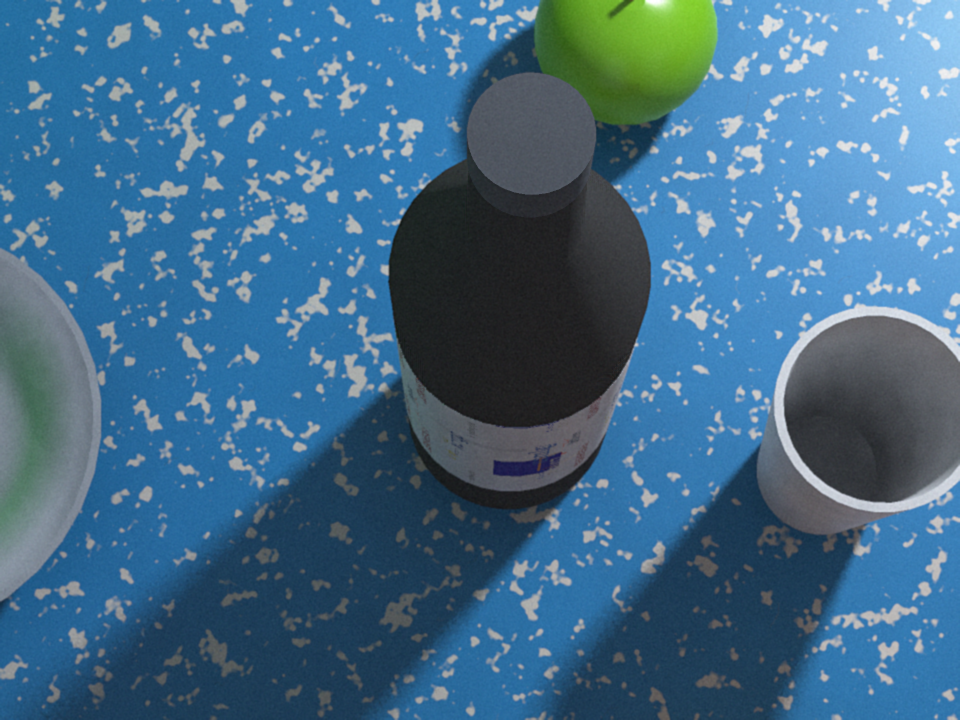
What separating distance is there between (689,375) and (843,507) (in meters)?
0.13

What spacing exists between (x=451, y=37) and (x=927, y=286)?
0.21 m

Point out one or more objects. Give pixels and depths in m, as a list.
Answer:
- bottle (517, 300): 0.524 m

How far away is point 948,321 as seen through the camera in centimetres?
75.9

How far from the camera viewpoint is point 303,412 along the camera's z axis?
74.9 cm

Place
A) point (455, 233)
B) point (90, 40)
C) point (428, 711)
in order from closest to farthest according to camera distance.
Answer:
point (455, 233) → point (428, 711) → point (90, 40)

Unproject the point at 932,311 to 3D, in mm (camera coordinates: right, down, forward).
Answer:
(174, -19, 760)

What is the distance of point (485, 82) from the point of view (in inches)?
30.77

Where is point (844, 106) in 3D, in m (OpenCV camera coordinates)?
(0.144, -0.100, 0.780)

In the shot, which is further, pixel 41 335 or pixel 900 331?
pixel 41 335

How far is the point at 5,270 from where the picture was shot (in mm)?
735

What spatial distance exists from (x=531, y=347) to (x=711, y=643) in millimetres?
229

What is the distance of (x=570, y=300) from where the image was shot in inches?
20.85

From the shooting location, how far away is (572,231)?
1.635 ft

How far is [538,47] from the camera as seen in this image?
74.6 cm

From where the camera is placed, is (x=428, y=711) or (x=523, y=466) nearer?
(x=523, y=466)

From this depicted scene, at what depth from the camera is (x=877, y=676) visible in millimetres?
727

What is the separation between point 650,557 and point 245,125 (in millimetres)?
231
